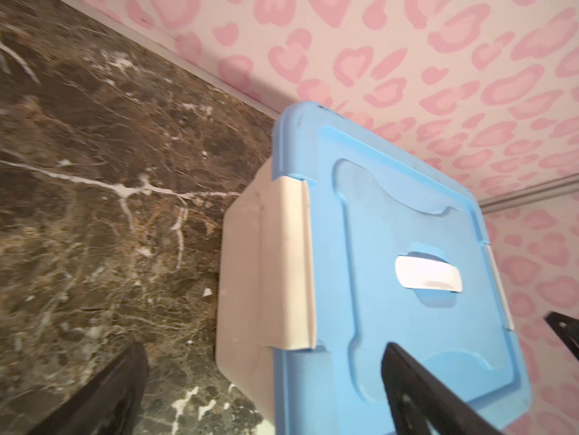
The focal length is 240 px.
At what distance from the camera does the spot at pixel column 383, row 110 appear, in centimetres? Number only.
47.3
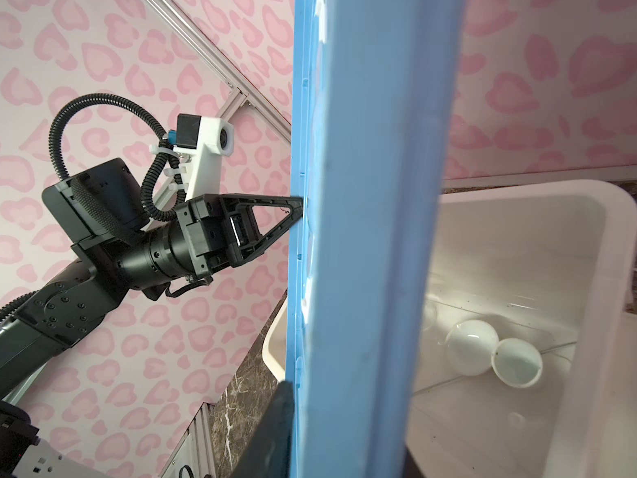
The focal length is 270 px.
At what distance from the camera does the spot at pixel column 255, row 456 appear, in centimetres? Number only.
6.3
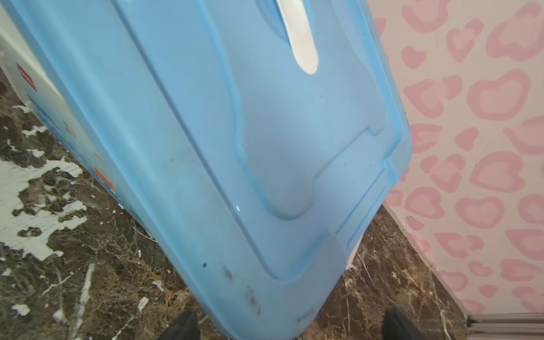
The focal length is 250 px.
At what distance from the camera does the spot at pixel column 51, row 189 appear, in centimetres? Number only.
25.5
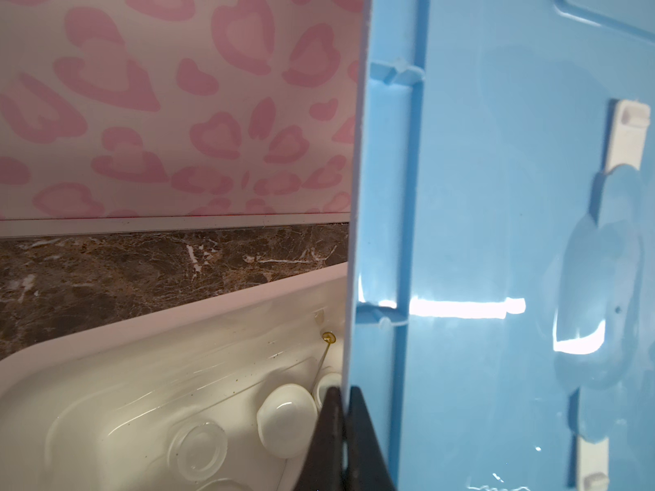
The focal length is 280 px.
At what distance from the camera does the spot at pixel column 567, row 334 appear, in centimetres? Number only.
12.7
